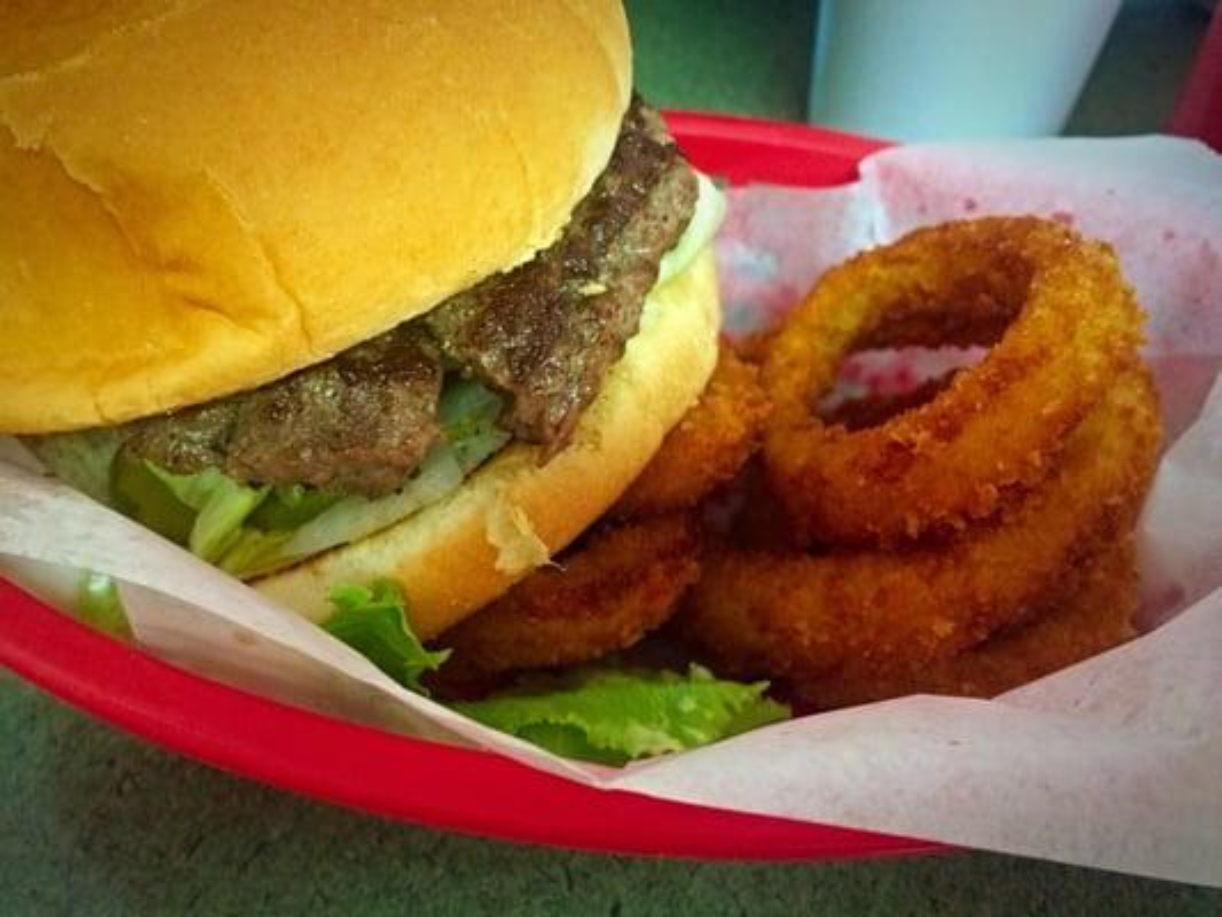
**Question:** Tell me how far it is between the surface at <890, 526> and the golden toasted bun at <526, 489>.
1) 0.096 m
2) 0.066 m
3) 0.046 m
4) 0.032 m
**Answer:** 2

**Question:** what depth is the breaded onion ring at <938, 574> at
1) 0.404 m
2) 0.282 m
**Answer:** 1

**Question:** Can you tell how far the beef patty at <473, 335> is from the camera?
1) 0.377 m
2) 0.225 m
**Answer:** 1

